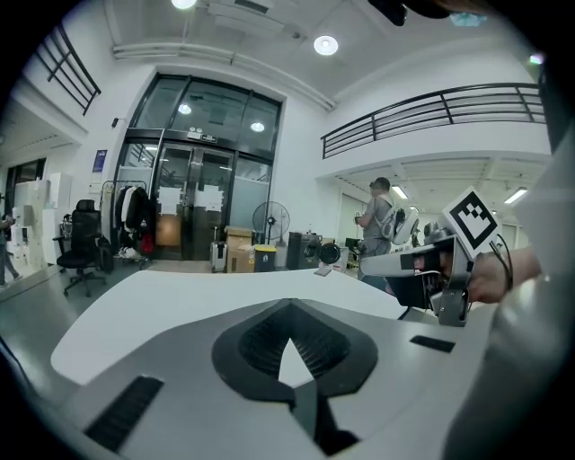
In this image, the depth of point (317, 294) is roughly 1.9 ft.
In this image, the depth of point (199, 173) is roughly 7.9 ft.
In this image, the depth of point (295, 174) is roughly 10.5 ft.
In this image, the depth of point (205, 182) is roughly 8.2 ft.
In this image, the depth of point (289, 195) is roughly 10.5 ft.
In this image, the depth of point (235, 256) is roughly 7.3 ft.
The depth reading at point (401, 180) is 9.0 ft.
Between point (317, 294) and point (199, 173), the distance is 10.2 ft.
